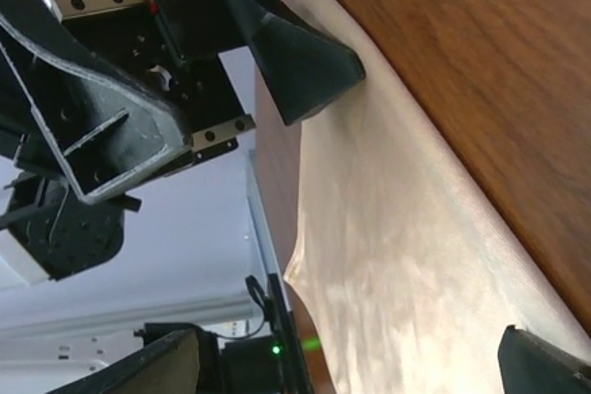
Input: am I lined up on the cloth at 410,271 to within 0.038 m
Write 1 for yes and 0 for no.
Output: 0
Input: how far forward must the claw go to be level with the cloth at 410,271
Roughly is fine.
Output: about 6 cm
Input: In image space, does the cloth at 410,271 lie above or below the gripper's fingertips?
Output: above
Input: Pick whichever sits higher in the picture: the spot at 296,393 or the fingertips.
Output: the fingertips
